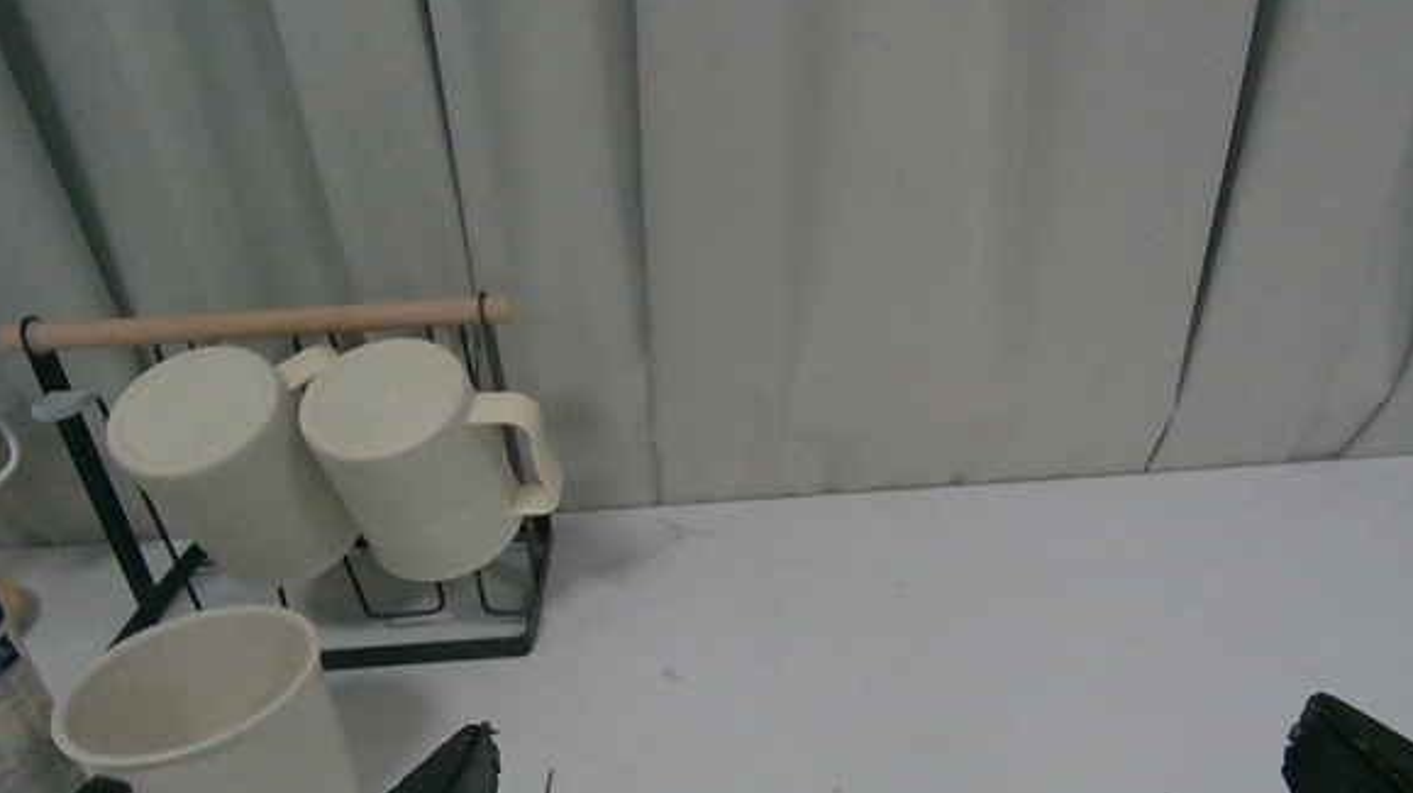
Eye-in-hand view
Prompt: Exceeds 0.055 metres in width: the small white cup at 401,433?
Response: Yes.

